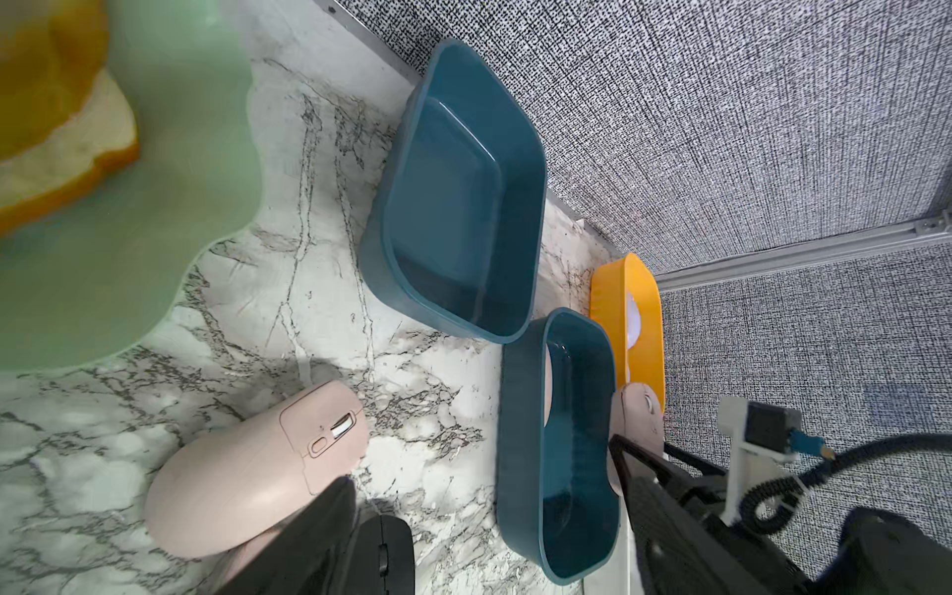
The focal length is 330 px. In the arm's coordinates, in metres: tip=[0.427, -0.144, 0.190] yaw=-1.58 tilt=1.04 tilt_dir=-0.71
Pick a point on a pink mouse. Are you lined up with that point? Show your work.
Pink mouse: pixel (253, 472)
Where the gripper would land if it went straight down: (301, 445)
Gap right in the picture ≈ -0.022 m
Gap up in the picture ≈ -0.010 m
Picture right, in the arm's axes = (cos(yaw), sin(yaw)) = (cos(-1.58), sin(-1.58)) = (-0.009, -1.000)
Picture up, in the arm's axes = (-sin(yaw), cos(yaw)) = (1.000, -0.009)
Move = gap right * picture right + gap up * picture up = -0.022 * (-0.009, -1.000) + (-0.010) * (1.000, -0.009) = (-0.010, 0.022) m
New position = tip + move = (0.427, -0.144) + (-0.010, 0.022) = (0.417, -0.122) m
Length of the move = sqrt((-0.010)^2 + 0.022^2) = 0.024 m
Lined up (within 0.02 m)? 0.024 >= 0.02, so no
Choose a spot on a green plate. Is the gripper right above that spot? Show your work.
Green plate: pixel (94, 267)
Where the gripper would land if it went straight down: (301, 445)
Gap right in the picture ≈ -0.093 m
Gap up in the picture ≈ 0.079 m
Picture right, in the arm's axes = (cos(yaw), sin(yaw)) = (cos(-1.58), sin(-1.58)) = (-0.009, -1.000)
Picture up, in the arm's axes = (-sin(yaw), cos(yaw)) = (1.000, -0.009)
Move = gap right * picture right + gap up * picture up = -0.093 * (-0.009, -1.000) + 0.079 * (1.000, -0.009) = (0.080, 0.092) m
New position = tip + move = (0.427, -0.144) + (0.080, 0.092) = (0.507, -0.052) m
Length of the move = sqrt(0.080^2 + 0.092^2) = 0.122 m
Lined up (within 0.02 m)? 0.122 >= 0.02, so no
